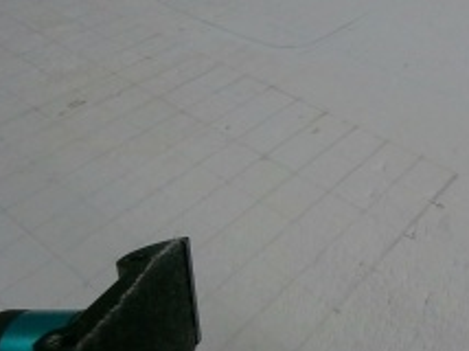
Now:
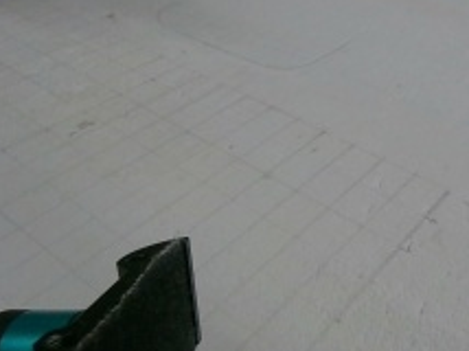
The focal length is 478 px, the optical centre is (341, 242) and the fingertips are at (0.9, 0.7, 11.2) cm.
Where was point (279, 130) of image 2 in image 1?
[279, 110]
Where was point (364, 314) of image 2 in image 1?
[365, 304]
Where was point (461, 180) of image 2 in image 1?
out of view
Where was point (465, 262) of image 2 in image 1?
out of view
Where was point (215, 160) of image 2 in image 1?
[211, 141]
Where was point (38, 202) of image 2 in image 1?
[24, 184]
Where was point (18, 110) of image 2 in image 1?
[7, 89]
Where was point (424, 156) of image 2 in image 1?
[431, 139]
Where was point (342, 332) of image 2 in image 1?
[341, 323]
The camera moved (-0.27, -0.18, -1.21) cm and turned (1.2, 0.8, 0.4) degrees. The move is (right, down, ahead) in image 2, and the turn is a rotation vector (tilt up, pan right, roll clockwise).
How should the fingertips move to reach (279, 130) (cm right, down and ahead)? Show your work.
Same point in image 1: (279, 110)
Lens distortion: small
With the camera's turn undone = (279, 110) rotated by (-1.2, -0.8, -0.4) degrees = (272, 121)
Shift in y = 121 - 130 = -9 px, too small to triangulate
Depth by eye ≈ 26.5 cm
Right of the camera = (x - centre x) · depth / focal length = (279 - 341) · 26.5 / 478 = -3.4 cm
Down from the camera = (y - centre y) · depth / focal length = (130 - 242) · 26.5 / 478 = -6.2 cm
From the fingertips = (right, down, depth) - fingertips = (-3.4, -6.2, 26.5) - (0.9, 0.7, 11.2) = (-4.3, -6.9, 15.3) cm
Would the fingertips close on that exact spot? no
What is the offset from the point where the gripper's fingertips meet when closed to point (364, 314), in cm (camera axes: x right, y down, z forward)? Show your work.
Same point in image 1: (365, 304)
Lens distortion: small
With the camera's turn undone = (365, 304) rotated by (-1.2, -0.8, -0.4) degrees = (359, 314)
Shift in x = 359 - 364 = -5 px, too small to triangulate
Depth by eye ≈ 18.5 cm
Right of the camera = (x - centre x) · depth / focal length = (364 - 341) · 18.5 / 478 = 0.9 cm
Down from the camera = (y - centre y) · depth / focal length = (314 - 242) · 18.5 / 478 = 2.8 cm
From the fingertips = (right, down, depth) - fingertips = (0.9, 2.8, 18.5) - (0.9, 0.7, 11.2) = (0.0, 2.1, 7.3) cm
Would the fingertips close on that exact spot? no
